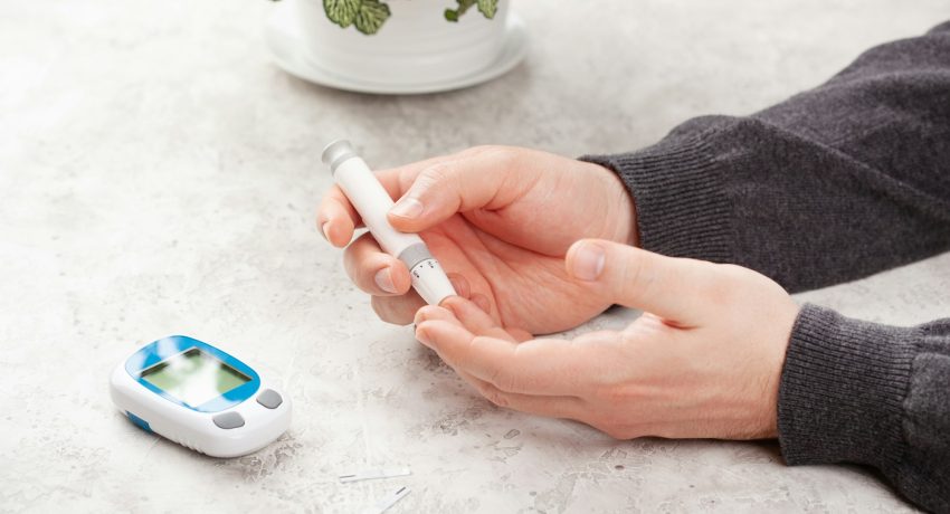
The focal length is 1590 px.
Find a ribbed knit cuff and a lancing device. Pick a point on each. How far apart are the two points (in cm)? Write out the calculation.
Ribbed knit cuff: at (844, 390), depth: about 72.7 cm
Lancing device: at (380, 226), depth: about 78.3 cm
Offset across the image: about 22.9 cm
Depth offset = 78.3 - 72.7 = 5.6 cm
Total distance = sqrt(offset across the image^2 + depth offset^2) = sqrt(22.9^2 + 5.6^2) = 23.6 cm
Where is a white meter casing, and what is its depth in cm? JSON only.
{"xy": [199, 398], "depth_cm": 72.0}
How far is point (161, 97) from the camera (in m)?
1.051
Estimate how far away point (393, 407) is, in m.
0.767
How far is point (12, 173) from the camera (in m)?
0.945
